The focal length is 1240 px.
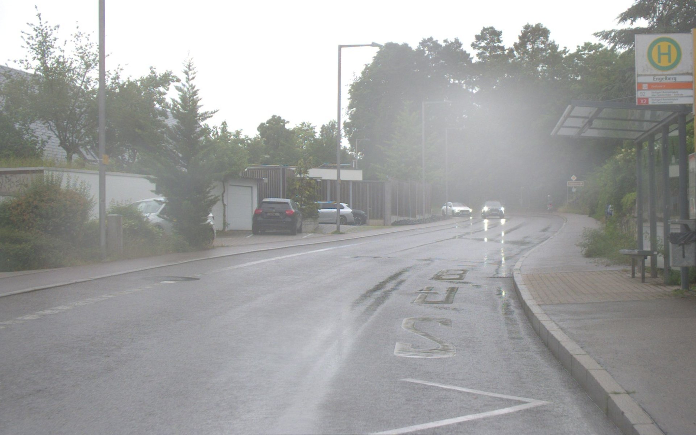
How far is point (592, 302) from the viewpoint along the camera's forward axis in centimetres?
1581

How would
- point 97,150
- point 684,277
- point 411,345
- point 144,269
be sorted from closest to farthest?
point 411,345 < point 684,277 < point 144,269 < point 97,150

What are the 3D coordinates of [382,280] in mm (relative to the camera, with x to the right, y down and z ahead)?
(690, 1241, 23055)

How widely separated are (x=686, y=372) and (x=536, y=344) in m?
3.35

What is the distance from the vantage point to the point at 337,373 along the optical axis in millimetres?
10743

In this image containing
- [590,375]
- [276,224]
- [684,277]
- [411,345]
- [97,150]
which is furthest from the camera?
[276,224]

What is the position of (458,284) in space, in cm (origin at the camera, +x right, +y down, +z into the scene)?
(197, 124, 2181)

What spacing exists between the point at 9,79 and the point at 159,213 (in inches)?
673

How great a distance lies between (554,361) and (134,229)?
19540 mm

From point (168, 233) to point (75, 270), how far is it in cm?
880

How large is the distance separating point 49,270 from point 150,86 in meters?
23.5

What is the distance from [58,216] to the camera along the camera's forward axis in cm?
2697

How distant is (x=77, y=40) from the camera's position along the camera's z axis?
44.7 metres

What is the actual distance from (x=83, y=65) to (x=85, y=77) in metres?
1.91

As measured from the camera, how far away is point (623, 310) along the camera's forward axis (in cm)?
1458

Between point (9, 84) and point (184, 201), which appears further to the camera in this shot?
point (9, 84)

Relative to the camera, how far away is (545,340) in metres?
13.5

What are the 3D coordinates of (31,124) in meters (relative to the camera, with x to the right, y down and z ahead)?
(-10.95, -3.07, 43.33)

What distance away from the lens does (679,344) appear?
11175mm

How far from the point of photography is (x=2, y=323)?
47.3ft

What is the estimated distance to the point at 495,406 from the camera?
9.27 meters

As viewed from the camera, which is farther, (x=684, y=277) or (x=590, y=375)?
(x=684, y=277)

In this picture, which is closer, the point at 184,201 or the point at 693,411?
the point at 693,411
